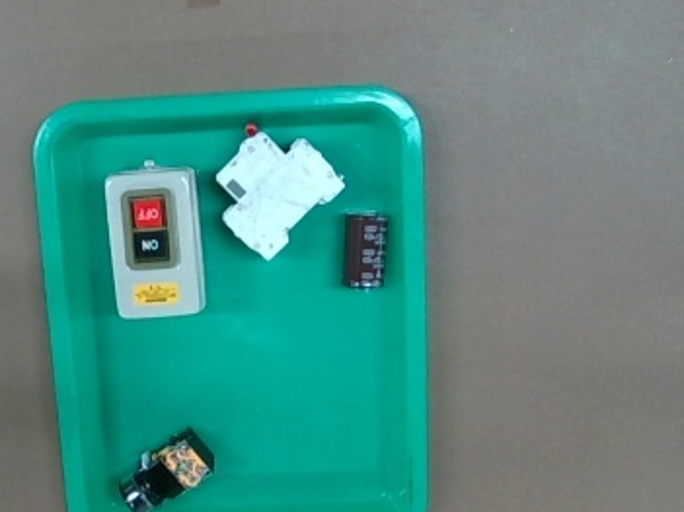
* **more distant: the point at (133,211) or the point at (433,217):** point at (433,217)
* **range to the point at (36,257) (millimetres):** 527
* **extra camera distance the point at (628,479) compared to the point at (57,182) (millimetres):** 102
